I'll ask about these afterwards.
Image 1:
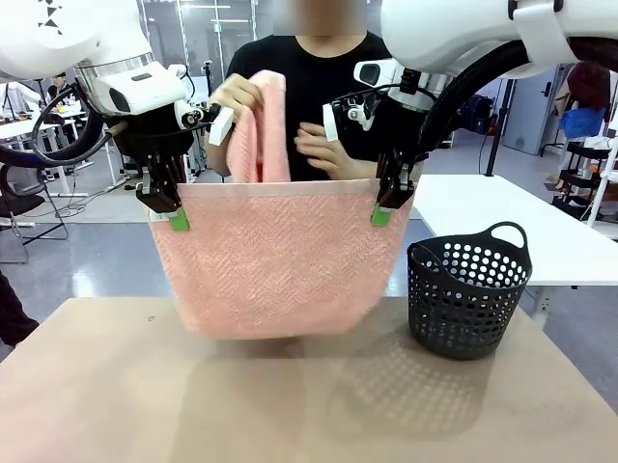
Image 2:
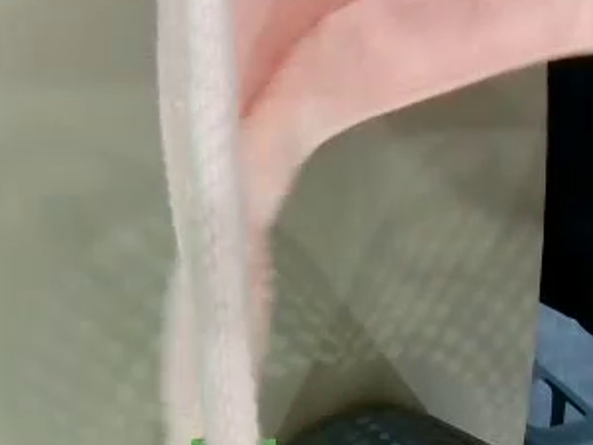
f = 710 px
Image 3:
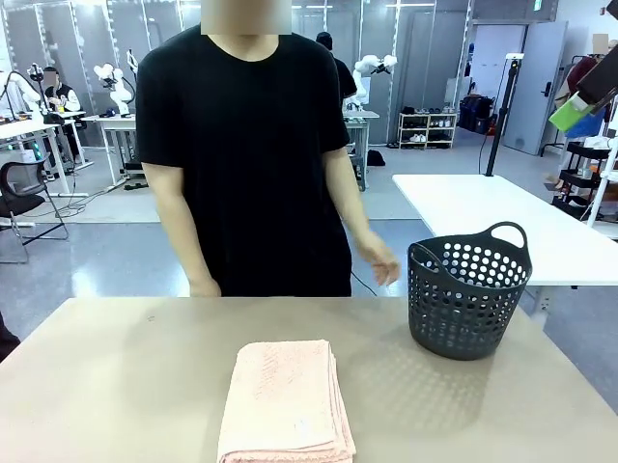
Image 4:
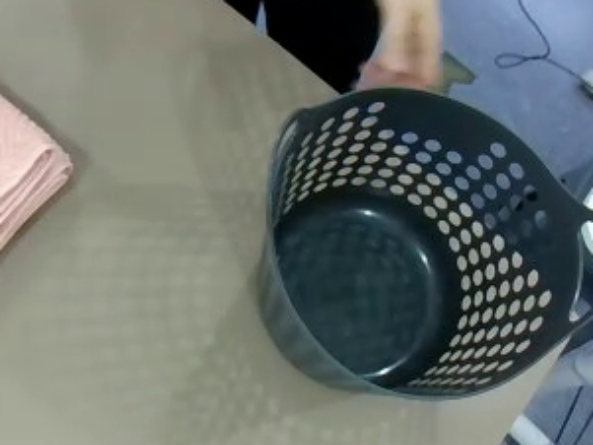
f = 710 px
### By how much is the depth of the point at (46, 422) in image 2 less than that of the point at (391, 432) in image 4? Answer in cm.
18.8

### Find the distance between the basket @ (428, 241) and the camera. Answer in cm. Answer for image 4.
70.7

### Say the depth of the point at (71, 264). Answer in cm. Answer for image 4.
65.0

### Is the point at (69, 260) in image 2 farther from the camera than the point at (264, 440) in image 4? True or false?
False

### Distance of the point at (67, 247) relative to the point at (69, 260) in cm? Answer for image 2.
1.0

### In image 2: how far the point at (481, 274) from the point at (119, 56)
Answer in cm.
33.1

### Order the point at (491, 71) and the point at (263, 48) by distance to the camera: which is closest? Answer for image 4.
point at (263, 48)

